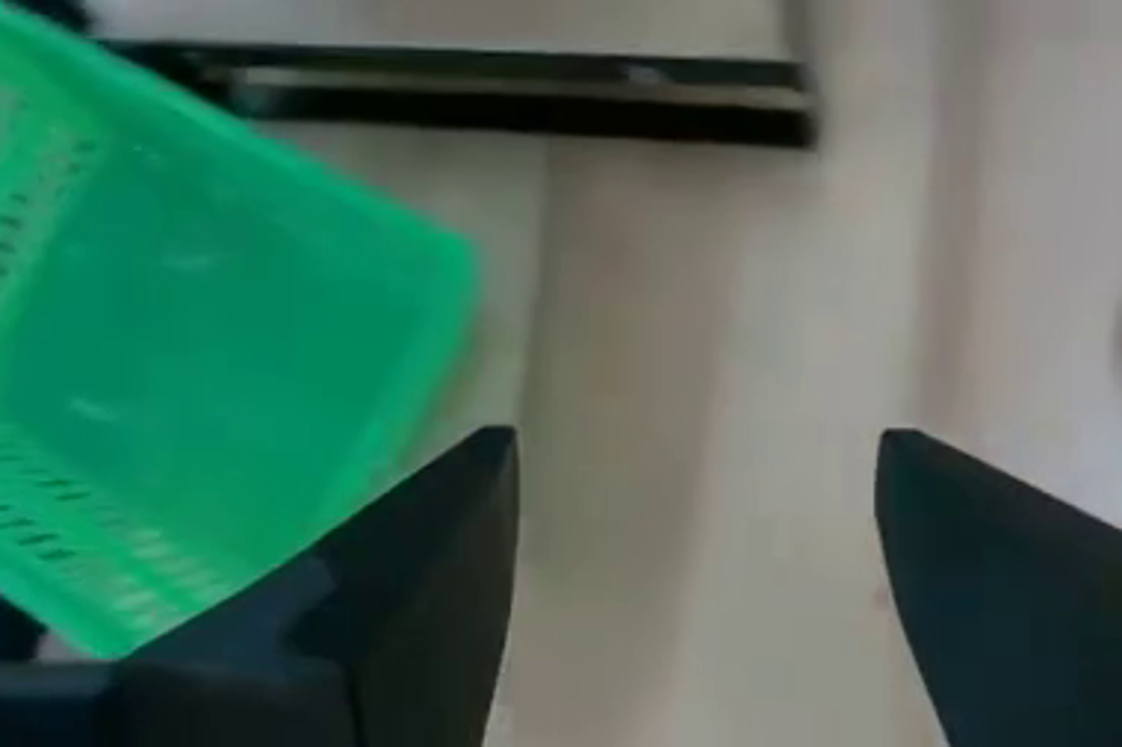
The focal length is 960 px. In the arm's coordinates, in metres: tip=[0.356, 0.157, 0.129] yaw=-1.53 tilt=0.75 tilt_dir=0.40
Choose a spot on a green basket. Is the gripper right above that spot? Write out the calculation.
Green basket: at (104, 332)
Spot straight below the gripper: (838, 561)
Offset right in the image ≈ -0.236 m
Offset up in the image ≈ 0.081 m
Image right, in the arm's axes = (cos(yaw), sin(yaw)) = (cos(-1.53), sin(-1.53)) = (0.041, -0.999)
Image up, in the arm's axes = (-sin(yaw), cos(yaw)) = (0.999, 0.041)
Move = offset right * image right + offset up * image up = -0.236 * (0.041, -0.999) + 0.081 * (0.999, 0.041) = (0.071, 0.239) m
New position = tip + move = (0.356, 0.157) + (0.071, 0.239) = (0.427, 0.396) m
Length of the move = sqrt(0.071^2 + 0.239^2) = 0.249 m
Lined up (within 0.02 m)? 0.249 >= 0.02, so no
